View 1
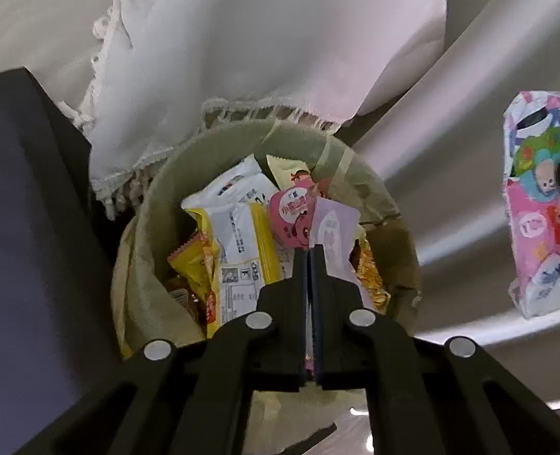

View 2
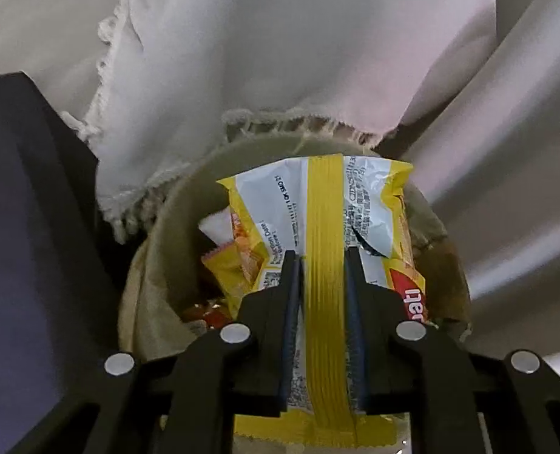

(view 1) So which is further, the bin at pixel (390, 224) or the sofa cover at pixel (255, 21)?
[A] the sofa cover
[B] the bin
[B] the bin

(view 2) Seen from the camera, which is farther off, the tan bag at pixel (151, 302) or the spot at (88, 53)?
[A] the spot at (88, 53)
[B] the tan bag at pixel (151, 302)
[A] the spot at (88, 53)

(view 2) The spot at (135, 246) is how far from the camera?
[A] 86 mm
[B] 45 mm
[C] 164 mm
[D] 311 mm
[D] 311 mm

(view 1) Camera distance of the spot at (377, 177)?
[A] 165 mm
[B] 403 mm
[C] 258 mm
[C] 258 mm

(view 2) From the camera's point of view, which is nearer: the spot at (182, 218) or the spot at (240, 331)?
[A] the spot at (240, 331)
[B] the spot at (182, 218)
[A] the spot at (240, 331)

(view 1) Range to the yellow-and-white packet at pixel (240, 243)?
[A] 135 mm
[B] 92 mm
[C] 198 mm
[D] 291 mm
[C] 198 mm

